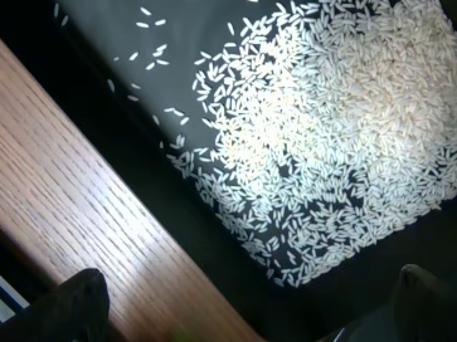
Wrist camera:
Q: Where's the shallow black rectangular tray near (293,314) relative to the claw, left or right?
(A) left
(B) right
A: (B) right
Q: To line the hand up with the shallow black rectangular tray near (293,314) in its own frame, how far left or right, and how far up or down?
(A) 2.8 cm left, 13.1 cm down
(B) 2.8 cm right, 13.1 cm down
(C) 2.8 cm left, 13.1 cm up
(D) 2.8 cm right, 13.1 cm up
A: (B) 2.8 cm right, 13.1 cm down
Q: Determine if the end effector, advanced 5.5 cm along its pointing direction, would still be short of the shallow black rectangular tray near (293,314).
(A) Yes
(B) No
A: (A) Yes
